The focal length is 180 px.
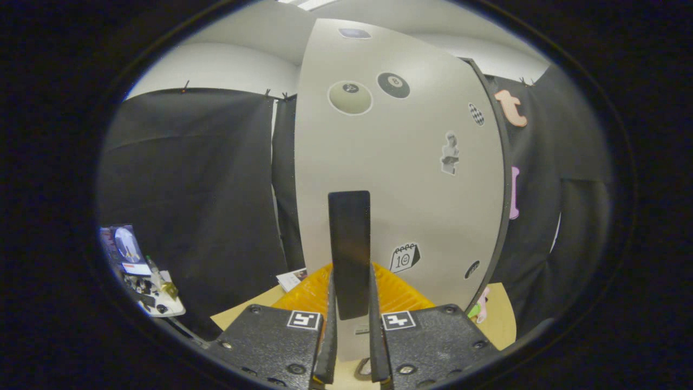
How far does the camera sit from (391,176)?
0.160 metres

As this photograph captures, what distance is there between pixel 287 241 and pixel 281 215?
0.729 ft

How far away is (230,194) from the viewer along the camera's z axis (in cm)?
86.4

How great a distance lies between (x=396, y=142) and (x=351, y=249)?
119mm

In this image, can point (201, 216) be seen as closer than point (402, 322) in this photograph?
No

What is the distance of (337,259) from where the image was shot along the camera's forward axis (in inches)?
5.14

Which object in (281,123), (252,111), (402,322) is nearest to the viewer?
(402,322)

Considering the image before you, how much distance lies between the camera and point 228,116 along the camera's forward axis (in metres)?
0.764

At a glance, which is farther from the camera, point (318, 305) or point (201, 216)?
point (201, 216)

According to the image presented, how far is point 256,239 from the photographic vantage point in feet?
3.308

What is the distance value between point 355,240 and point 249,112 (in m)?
1.222

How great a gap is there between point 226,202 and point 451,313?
1.103m

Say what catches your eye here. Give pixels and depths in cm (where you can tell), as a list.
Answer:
- pale billiard ball (351, 97)
- flat black rectangular handle (350, 249): 13.2 cm
- small printed card (291, 279)
- orange ribbed sheet (314, 292)

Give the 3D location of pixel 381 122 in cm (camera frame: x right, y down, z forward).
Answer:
(2.9, -8.9, 15.4)

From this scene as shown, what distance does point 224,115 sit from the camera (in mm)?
743

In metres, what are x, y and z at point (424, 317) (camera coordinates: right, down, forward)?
(0.034, 0.062, 0.061)

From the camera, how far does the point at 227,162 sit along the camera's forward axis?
825mm

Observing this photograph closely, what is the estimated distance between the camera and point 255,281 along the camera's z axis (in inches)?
38.03
